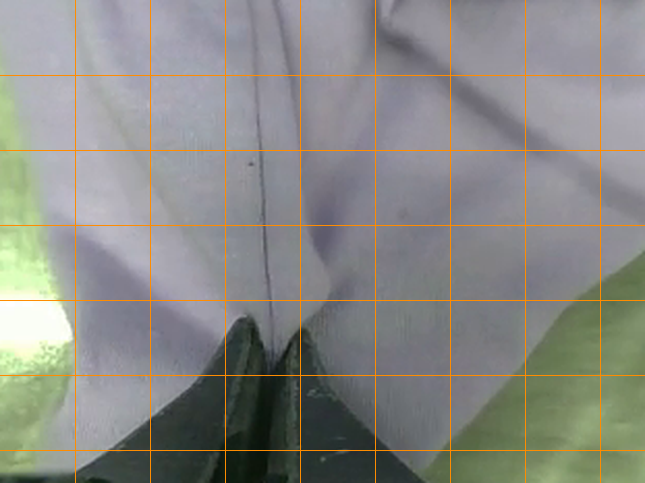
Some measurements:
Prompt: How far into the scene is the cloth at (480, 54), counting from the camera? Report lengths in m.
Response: 0.204 meters

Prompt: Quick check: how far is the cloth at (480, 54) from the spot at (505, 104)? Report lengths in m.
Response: 0.014 meters

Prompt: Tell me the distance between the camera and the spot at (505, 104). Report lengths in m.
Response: 0.205 meters

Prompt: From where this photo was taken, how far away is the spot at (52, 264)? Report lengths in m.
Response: 0.197 meters

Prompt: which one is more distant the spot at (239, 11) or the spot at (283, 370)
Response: the spot at (239, 11)

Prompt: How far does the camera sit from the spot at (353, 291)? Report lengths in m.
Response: 0.208 meters

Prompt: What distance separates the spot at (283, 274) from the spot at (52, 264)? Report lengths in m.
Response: 0.056 meters

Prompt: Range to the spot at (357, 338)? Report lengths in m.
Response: 0.208 meters

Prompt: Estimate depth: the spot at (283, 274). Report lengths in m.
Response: 0.202 meters

